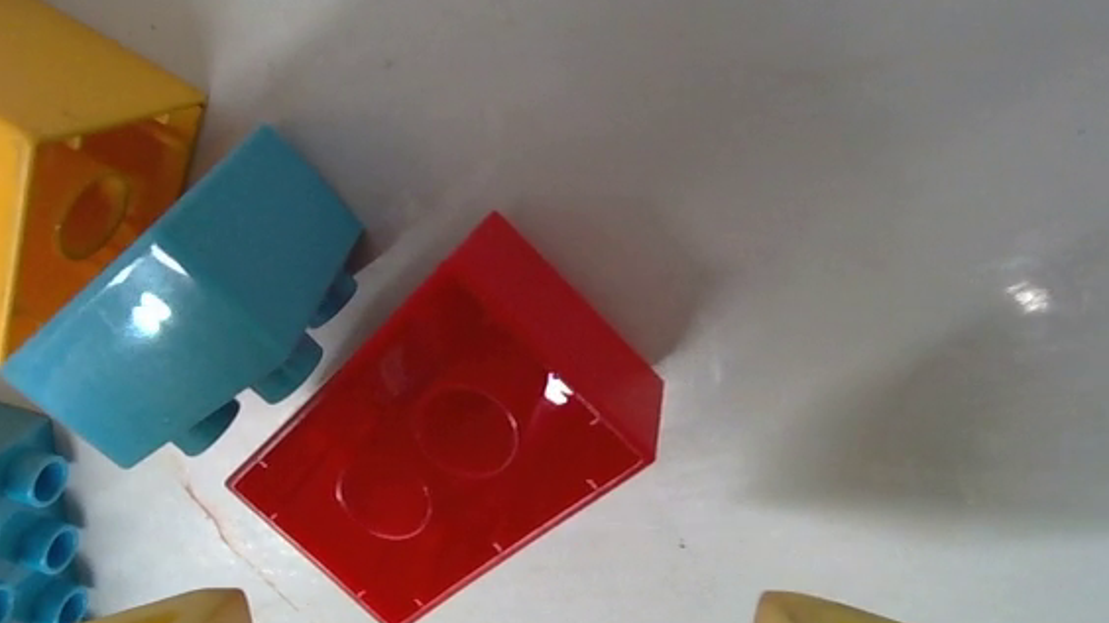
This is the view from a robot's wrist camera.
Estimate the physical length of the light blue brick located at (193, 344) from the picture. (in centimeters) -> close to 4.3 cm
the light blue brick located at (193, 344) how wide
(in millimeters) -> 19 mm wide.
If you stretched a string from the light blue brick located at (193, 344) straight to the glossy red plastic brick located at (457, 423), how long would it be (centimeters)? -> Close to 3.2 cm.
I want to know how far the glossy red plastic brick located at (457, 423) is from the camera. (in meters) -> I'd say 0.095 m.
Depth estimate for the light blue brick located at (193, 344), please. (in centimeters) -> Close to 8.3 cm.
